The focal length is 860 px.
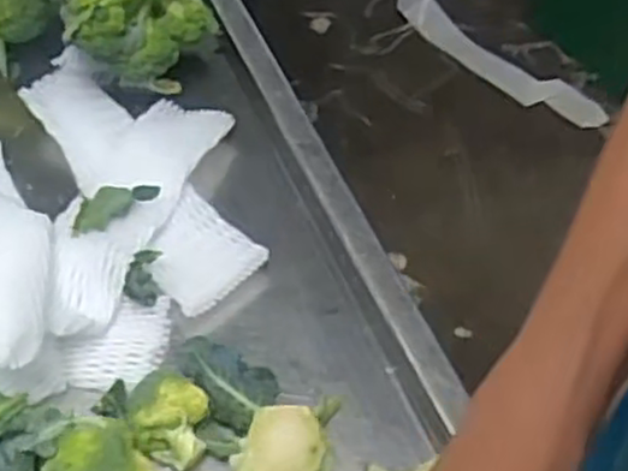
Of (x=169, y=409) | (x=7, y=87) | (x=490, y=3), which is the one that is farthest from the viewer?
(x=490, y=3)

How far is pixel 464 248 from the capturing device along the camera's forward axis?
1.465 meters

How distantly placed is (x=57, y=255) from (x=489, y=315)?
0.990 meters

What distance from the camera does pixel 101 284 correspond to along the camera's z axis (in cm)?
54.2

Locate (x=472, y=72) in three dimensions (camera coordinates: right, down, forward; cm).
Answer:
(30.5, -31.9, 174.1)

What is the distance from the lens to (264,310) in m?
0.569

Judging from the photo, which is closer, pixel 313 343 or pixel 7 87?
pixel 313 343

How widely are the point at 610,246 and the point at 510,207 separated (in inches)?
47.72

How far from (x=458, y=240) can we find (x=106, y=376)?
3.326ft

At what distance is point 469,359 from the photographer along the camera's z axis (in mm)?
1388

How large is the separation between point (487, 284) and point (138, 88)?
2.903ft

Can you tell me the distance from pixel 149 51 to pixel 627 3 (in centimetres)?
125.0

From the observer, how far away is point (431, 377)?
51.1 cm

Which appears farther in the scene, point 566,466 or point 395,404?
point 395,404

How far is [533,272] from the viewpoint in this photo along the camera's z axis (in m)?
1.432

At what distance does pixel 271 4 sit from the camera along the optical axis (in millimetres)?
1801

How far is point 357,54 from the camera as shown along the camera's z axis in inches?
68.38

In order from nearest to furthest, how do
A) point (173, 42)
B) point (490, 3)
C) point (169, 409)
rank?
point (169, 409), point (173, 42), point (490, 3)

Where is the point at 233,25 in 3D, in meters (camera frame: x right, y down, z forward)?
(-0.062, -0.161, 0.663)

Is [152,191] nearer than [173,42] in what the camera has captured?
Yes

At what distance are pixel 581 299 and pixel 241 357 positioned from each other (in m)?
0.271

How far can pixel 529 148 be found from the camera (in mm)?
1601

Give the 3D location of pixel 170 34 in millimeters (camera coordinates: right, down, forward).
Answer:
(-107, -149, 633)
